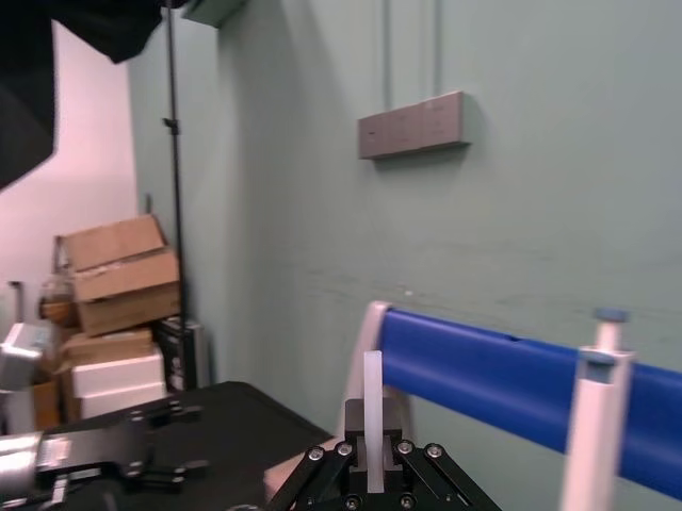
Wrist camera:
Which is nearer to the camera, would you say: the spot at pixel [168, 383] or the spot at pixel [580, 457]?
Answer: the spot at pixel [580, 457]
Camera distance of the spot at pixel [606, 282] (millimetres)?
Answer: about 600mm
How far off is the spot at pixel [223, 230] from whoever took this picture (millimetres)?
Answer: about 1578mm
What is the depth value of the spot at pixel [64, 195] (millimetres)?
Answer: about 2237mm
Depth estimate for the spot at pixel [463, 30], please. In millimetres, please.
Answer: about 740mm
Distance between the spot at pixel [223, 230] and the spot at pixel [463, 30] please
In millimetres, please.
Answer: about 1111mm
What's the camera's distance to the spot at pixel [503, 82] (millimetres)?
Answer: about 692mm
